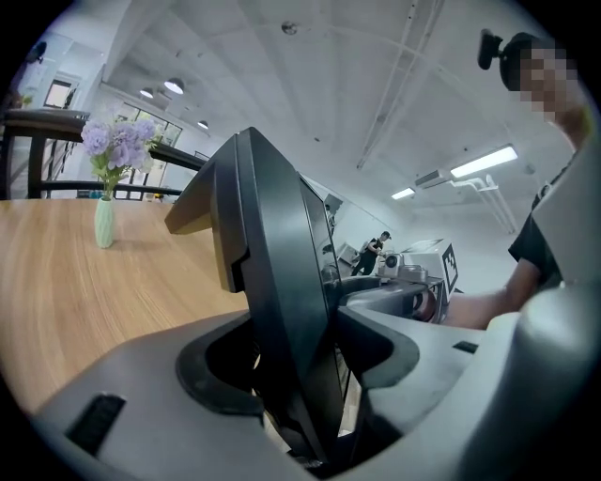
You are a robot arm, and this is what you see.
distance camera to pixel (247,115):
3.99 m
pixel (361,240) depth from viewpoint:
4.92 m
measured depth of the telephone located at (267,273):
0.07 m
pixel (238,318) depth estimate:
0.08 m
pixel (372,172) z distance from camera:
4.25 m
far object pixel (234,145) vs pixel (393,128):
pixel (393,128)
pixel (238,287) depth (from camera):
0.08 m
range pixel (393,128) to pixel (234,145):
3.47 m
